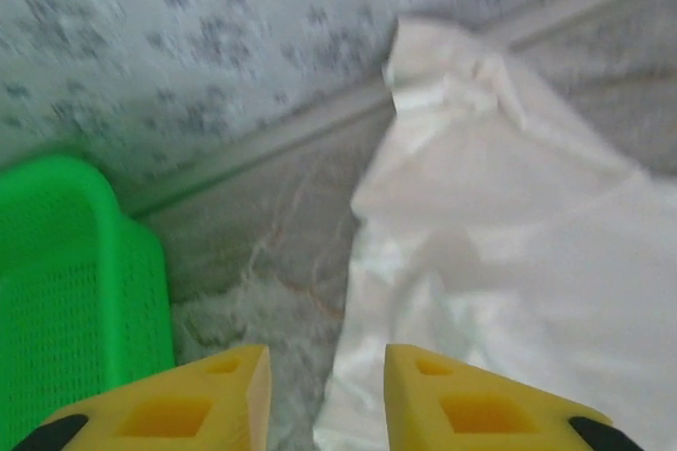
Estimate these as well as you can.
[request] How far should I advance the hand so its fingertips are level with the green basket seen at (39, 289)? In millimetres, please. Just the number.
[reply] 270
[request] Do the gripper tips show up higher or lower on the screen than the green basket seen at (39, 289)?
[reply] lower
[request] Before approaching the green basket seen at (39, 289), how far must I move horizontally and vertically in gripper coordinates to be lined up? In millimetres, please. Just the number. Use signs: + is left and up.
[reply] (256, -187)
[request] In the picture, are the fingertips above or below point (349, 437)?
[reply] above
